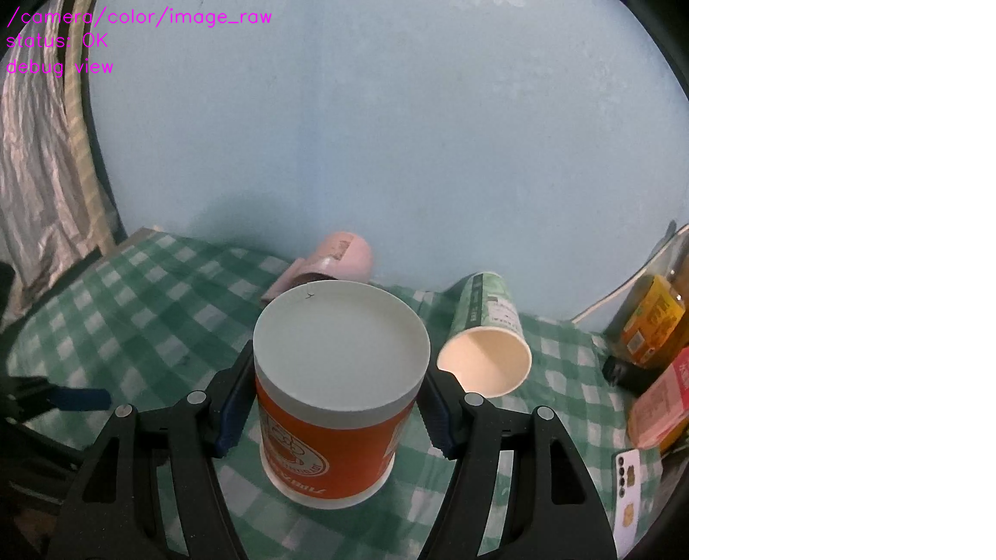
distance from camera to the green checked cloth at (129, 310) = 26.5 centimetres.
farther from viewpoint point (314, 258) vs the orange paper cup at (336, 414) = Point (314, 258).
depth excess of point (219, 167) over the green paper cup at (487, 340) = 7.8 centimetres.
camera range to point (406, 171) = 26.2 centimetres.
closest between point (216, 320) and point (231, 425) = Point (231, 425).
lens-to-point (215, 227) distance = 39.0 centimetres.
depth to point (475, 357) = 24.4 centimetres.
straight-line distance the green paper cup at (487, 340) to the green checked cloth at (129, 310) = 42.7 centimetres.
